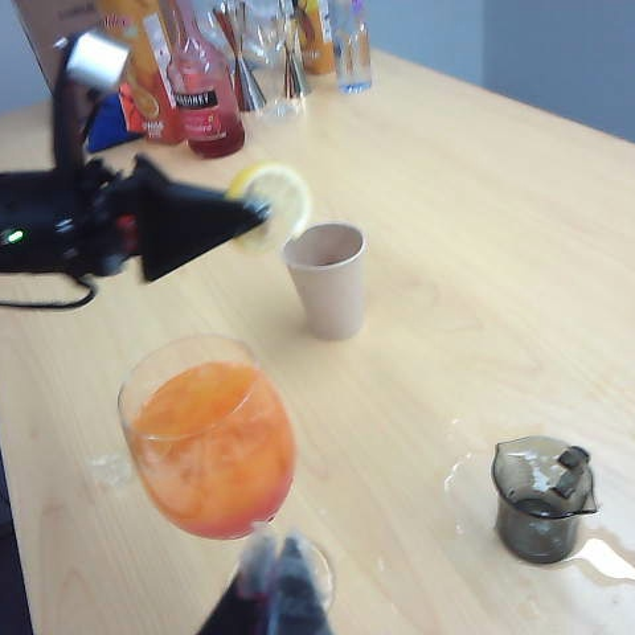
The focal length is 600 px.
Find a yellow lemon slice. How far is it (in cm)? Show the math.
Location: (277, 185)
Edges: (263, 163), (277, 248)
Apparent size = sqrt((277 - 263)**2 + (248 - 163)**2) = 86 px
Real size ~ 5.7 cm
Depth = focal length * real size / apparent size = 600 * 5.7 / 86 = 39.8 cm
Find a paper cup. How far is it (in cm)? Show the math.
Location: (332, 277)
Edges: (324, 224), (324, 338)
Apparent size = 338 - 224 = 114 px
Real size ~ 10.7 cm
Depth = focal length * real size / apparent size = 600 * 10.7 / 114 = 56.3 cm
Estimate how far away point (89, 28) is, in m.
1.03
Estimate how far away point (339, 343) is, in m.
0.57
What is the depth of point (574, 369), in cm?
50.5
